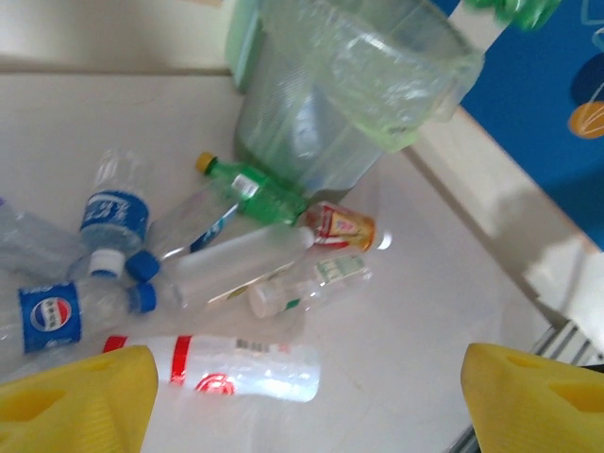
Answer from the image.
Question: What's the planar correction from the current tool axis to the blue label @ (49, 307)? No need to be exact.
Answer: left by 213mm and down by 121mm

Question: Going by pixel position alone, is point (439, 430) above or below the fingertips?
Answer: below

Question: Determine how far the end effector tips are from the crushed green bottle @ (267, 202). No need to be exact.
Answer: about 410mm

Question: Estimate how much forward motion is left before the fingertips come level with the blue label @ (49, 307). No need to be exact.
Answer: about 175mm

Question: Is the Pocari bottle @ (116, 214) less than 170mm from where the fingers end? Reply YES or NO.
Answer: NO

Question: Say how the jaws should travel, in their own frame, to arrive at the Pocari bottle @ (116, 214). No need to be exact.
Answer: left by 192mm, down by 80mm and forward by 272mm

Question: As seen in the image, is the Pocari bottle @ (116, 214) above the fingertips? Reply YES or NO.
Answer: YES

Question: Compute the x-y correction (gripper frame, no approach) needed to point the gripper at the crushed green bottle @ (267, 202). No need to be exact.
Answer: left by 51mm and down by 114mm

